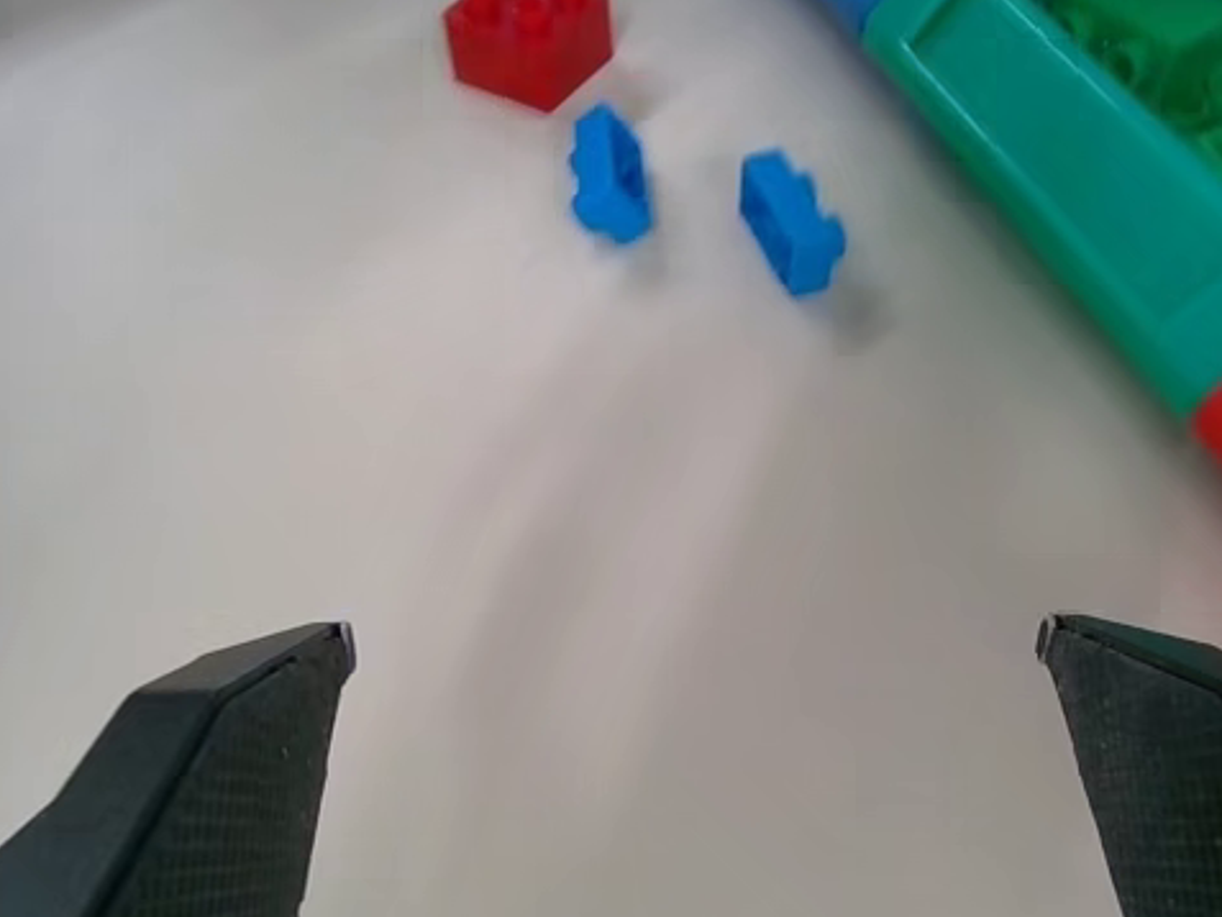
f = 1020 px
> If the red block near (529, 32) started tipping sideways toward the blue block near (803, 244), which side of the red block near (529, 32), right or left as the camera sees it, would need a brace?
right
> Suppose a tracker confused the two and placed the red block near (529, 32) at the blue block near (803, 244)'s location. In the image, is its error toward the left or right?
right
